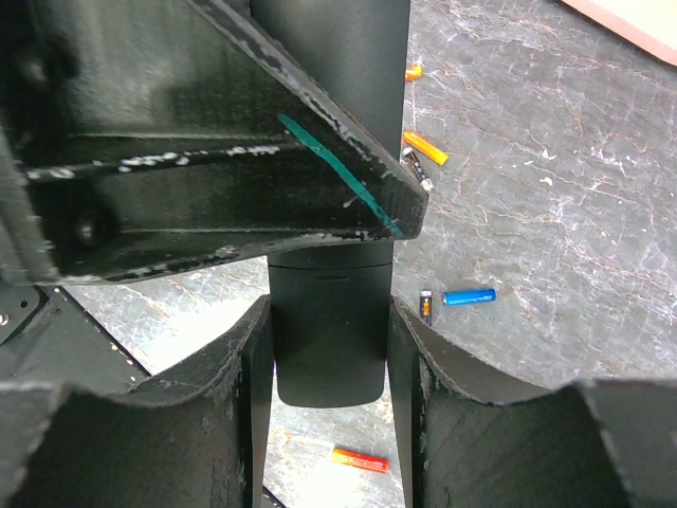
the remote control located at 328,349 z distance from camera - 5.3 in.
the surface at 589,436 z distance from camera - 1.3 in.
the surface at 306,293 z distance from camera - 5.0 in.
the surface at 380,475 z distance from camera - 12.8 in.
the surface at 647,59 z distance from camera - 14.9 in.
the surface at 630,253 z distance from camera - 13.7 in.
